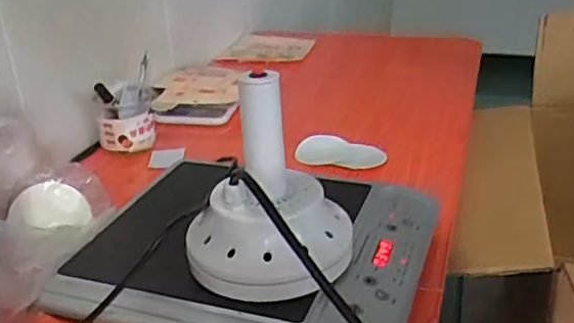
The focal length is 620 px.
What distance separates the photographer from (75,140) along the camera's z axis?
0.970m

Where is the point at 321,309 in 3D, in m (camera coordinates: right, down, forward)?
(0.029, 0.123, 0.514)

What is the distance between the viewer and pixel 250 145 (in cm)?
58.1

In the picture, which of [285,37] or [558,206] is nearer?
[558,206]

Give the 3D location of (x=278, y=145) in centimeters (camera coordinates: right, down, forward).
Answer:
(-0.8, -1.5, 57.9)

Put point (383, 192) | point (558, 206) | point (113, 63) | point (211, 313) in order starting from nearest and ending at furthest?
point (211, 313) < point (383, 192) < point (113, 63) < point (558, 206)

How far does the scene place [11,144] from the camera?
2.346 ft

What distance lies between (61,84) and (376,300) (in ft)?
2.008

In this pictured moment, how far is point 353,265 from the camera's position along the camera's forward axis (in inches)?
22.83

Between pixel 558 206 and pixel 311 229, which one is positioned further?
pixel 558 206

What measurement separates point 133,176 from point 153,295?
1.482 feet

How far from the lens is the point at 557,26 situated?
1095 mm

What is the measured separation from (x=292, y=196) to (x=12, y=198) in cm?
34.2

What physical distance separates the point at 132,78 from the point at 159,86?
0.226 m

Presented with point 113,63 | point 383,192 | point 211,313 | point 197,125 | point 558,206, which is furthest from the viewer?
point 558,206

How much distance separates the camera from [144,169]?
97.7 cm

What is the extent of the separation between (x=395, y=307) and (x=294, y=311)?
0.093 meters

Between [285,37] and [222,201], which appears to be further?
[285,37]

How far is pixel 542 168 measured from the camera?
1156mm

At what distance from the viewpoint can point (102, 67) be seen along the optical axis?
91.7 centimetres

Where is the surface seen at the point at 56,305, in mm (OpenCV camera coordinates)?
(-213, 133, 575)

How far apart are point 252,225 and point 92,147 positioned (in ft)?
1.627

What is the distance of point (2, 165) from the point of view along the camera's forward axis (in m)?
0.702
